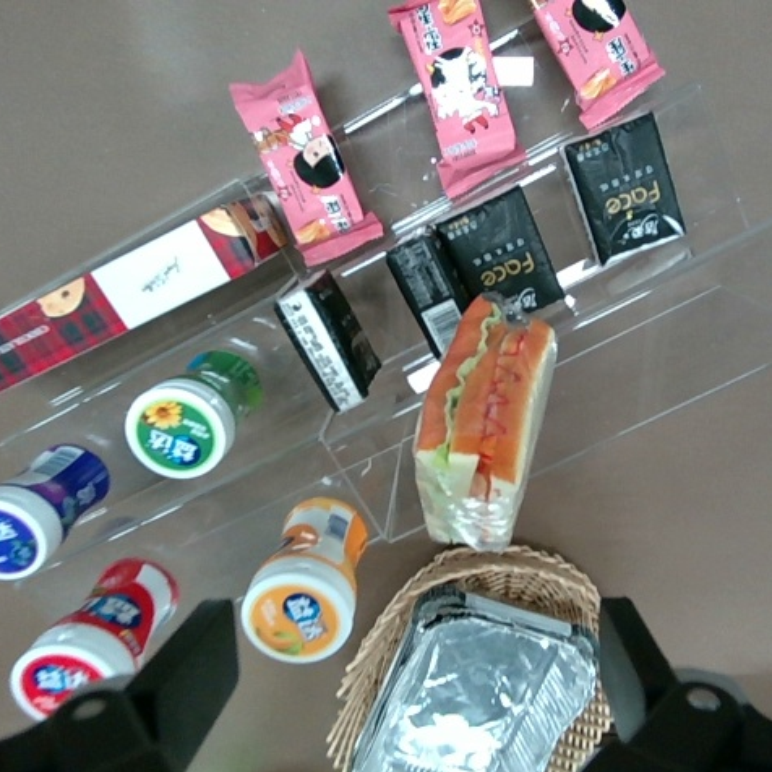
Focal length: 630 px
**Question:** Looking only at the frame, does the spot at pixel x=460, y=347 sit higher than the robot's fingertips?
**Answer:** yes

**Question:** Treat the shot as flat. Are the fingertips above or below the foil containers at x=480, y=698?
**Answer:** above

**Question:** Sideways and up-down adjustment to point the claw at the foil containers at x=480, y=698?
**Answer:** 2.3 cm right; 26.0 cm down

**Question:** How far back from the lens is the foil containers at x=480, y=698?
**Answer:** 53.7 cm

